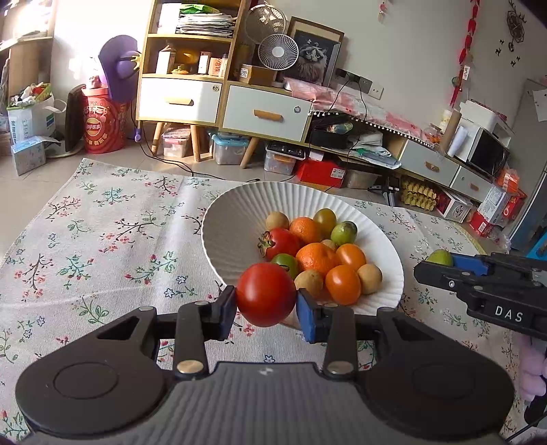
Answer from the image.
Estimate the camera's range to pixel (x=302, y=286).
About 21.0 cm.
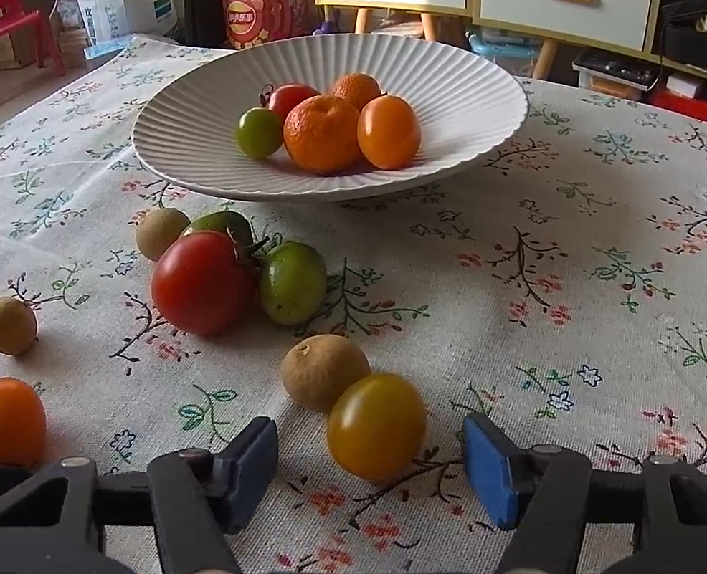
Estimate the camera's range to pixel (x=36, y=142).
About 36.8 cm.
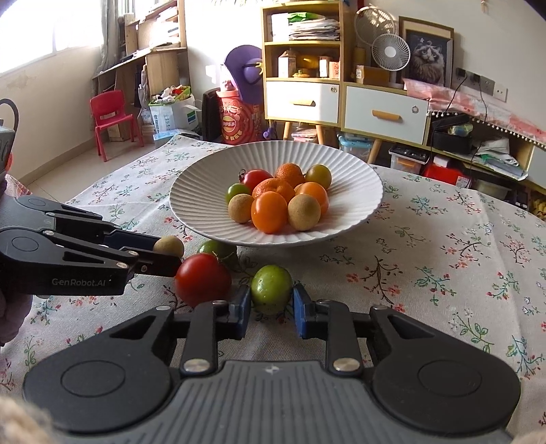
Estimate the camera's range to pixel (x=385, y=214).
About 26.3 cm.
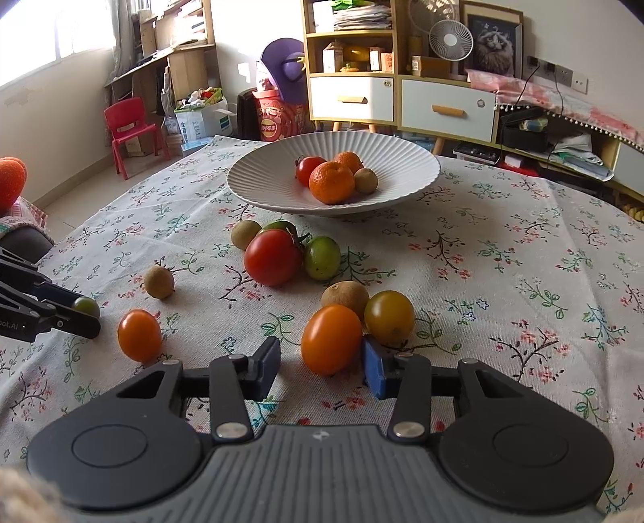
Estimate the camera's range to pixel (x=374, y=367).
About 10.7 cm.
